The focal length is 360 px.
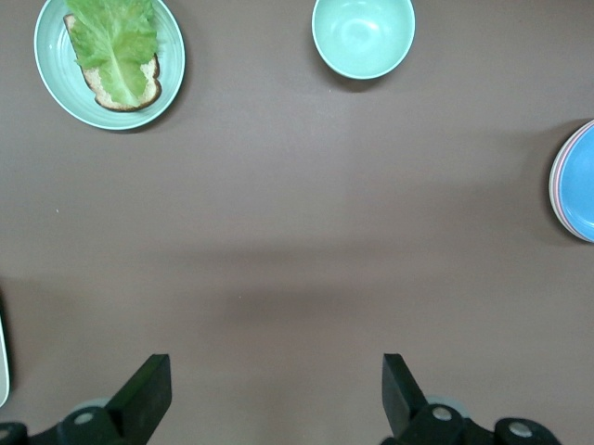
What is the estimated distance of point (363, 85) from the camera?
1.720 ft

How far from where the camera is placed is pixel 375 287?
570 millimetres

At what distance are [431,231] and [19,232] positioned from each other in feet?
2.07

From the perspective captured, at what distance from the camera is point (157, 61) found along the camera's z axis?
50.6 cm

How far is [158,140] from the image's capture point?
20.76 inches

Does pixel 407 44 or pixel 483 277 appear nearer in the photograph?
pixel 407 44

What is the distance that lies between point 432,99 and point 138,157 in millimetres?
444

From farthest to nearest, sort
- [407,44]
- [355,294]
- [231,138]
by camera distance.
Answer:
[355,294]
[231,138]
[407,44]

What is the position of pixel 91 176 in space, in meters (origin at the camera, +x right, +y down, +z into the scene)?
(-0.311, -0.075, 0.532)

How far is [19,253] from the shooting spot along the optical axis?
0.55 m

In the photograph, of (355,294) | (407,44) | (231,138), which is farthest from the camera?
(355,294)

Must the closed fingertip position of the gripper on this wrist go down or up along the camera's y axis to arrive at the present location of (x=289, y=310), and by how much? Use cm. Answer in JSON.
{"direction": "down", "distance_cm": 7.0}

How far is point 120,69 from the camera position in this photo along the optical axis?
47.8cm

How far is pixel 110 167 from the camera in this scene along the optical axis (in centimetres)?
53.1

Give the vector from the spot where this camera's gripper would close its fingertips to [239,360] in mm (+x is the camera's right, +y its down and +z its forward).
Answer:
(-87, 155, 418)

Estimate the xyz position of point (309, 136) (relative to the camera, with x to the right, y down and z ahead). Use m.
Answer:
(0.014, -0.133, 0.532)

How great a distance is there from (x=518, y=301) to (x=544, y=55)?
0.38 meters

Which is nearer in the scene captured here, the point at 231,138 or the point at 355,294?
the point at 231,138

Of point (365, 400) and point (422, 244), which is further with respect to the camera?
point (365, 400)

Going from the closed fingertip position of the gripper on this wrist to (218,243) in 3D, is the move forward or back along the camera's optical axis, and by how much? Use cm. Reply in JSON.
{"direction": "forward", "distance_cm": 38.7}

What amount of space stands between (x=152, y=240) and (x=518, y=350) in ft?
2.03

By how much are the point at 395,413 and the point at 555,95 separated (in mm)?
598

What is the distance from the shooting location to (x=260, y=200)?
54.3cm

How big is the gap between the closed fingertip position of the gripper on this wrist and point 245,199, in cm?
39.9

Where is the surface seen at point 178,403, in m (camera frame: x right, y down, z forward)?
(-0.201, 0.294, 0.591)

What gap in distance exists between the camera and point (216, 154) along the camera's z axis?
0.53 m

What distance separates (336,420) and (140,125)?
0.56m
